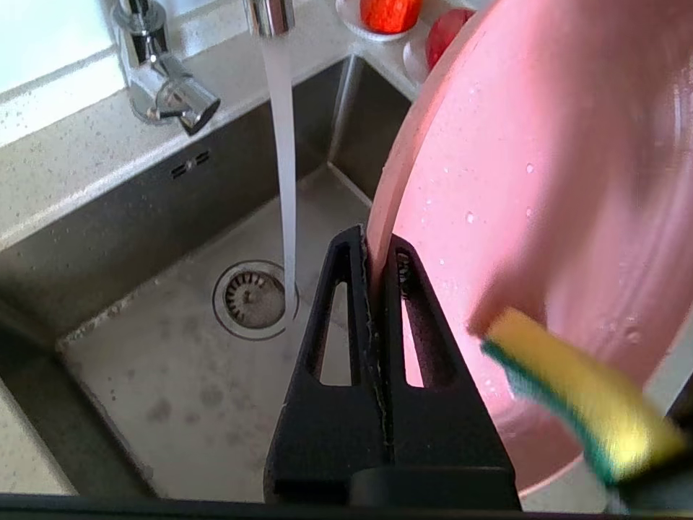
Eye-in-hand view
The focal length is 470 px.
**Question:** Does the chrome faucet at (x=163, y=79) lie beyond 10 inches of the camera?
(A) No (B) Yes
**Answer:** (B) Yes

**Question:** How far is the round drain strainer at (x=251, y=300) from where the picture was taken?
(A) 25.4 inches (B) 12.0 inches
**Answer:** (A) 25.4 inches

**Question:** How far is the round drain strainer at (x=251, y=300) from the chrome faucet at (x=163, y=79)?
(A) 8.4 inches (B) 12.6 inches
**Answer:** (B) 12.6 inches

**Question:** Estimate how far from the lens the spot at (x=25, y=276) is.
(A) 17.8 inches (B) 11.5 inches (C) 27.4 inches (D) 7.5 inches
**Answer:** (A) 17.8 inches

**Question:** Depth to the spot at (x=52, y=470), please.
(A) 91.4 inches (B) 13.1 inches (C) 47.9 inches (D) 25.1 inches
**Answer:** (B) 13.1 inches

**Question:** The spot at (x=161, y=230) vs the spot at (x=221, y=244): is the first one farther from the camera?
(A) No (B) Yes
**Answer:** (A) No

